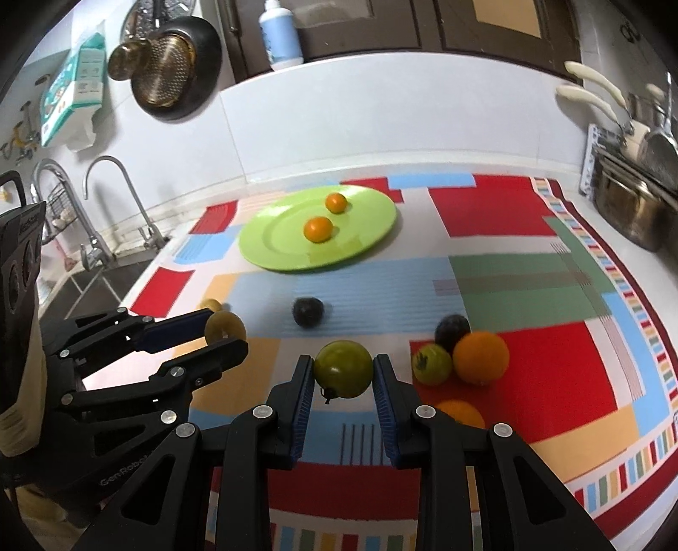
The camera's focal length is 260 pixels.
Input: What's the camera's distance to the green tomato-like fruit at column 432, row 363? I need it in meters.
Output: Maybe 0.159 meters.
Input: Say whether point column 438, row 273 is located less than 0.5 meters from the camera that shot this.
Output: yes
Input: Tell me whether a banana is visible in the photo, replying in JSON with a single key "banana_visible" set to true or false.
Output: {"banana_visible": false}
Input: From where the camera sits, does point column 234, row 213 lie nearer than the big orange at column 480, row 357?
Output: no
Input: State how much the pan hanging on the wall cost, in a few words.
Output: Can't tell from the photo.
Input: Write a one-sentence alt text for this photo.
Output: Black robot grippers work over a colorful patchwork-patterned kitchen surface scattered with small round fruits, with one gripper holding a green fruit.
